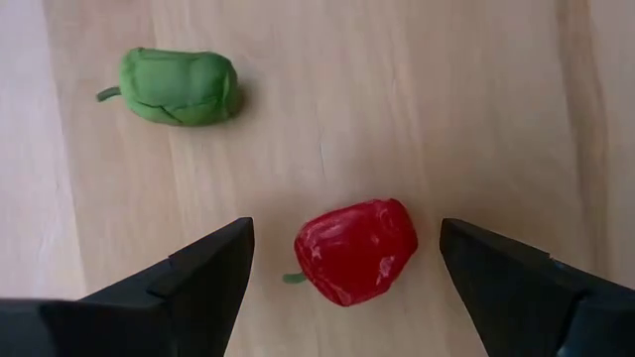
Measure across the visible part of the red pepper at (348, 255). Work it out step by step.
True size ≈ 2.8 cm
Edges: (334, 211), (364, 301)
Size in the image = √((364 - 334)² + (301 - 211)²) = 95 px
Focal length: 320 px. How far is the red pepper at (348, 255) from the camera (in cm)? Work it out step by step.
Distance = focal length × true size / size in the image = 320 × 2.8 / 95 = 9.4 cm
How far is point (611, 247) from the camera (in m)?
0.101
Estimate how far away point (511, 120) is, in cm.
10.5
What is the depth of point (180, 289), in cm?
6.2
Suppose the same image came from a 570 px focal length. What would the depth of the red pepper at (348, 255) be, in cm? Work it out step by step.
Distance = focal length × true size / size in the image = 570 × 2.8 / 95 = 16.8 cm
